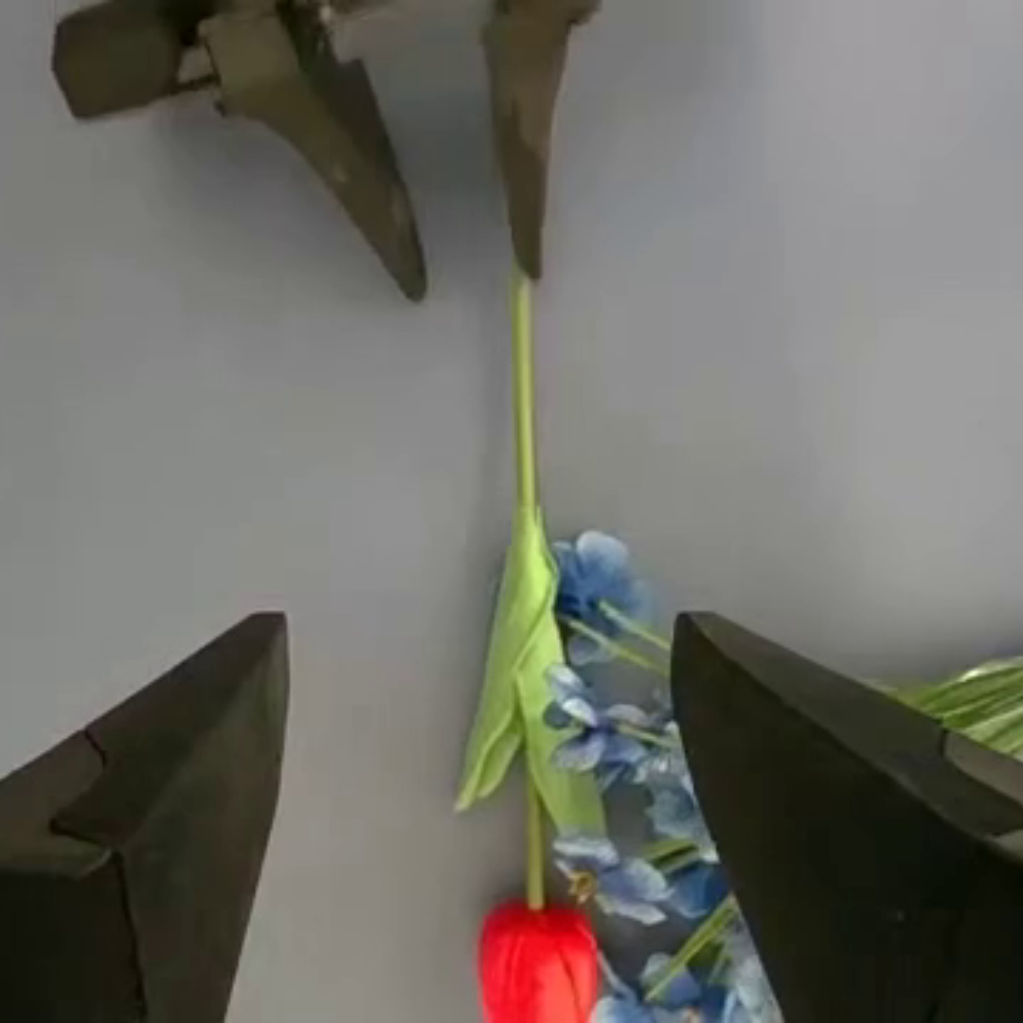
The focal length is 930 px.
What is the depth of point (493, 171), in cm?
29.0
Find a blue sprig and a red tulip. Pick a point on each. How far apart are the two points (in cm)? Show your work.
Blue sprig: at (606, 723), depth ≈ 25.9 cm
Red tulip: at (535, 953), depth ≈ 25.0 cm
Offset in the image plane ≈ 6.4 cm
Depth offset = 25.9 − 25.0 = 0.9 cm
Total distance = √(offset in the image plane² + depth offset²) = √(6.4² + 0.9²) = 6.5 cm
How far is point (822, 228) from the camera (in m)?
0.276
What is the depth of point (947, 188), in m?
0.272
